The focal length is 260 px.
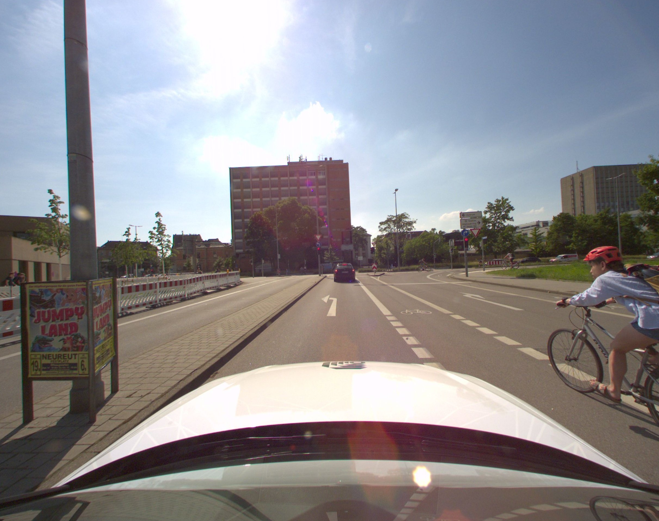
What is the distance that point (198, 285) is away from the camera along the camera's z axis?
51.0 ft

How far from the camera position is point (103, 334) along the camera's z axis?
6.70 m

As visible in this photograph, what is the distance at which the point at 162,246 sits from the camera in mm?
20533

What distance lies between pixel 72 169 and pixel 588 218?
107504 mm

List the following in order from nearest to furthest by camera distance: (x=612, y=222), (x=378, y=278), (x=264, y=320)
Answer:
(x=264, y=320) < (x=378, y=278) < (x=612, y=222)

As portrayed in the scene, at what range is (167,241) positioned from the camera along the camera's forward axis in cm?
2066

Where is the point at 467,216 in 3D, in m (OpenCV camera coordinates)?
(11.10, -3.49, 20.76)

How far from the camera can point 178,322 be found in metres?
7.57

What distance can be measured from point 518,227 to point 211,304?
214ft

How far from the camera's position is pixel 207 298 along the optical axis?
13.9 metres

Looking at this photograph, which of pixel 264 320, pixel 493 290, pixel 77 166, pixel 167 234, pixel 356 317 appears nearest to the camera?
pixel 77 166

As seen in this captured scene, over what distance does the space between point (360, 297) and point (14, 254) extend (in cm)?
2691

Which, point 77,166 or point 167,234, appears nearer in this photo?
point 77,166

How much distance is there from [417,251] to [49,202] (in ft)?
182

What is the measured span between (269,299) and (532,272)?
61.5ft

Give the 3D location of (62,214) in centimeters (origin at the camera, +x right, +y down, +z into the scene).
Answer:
(-1380, -232, 1428)

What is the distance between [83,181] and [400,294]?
11144 mm

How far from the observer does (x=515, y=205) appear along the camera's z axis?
57.1m

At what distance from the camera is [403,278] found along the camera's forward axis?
23225mm

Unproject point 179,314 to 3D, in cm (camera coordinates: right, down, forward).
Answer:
(-506, 181, 920)

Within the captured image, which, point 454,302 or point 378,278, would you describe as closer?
point 454,302

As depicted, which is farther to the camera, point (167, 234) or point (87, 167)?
point (167, 234)

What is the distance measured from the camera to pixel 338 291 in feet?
45.1
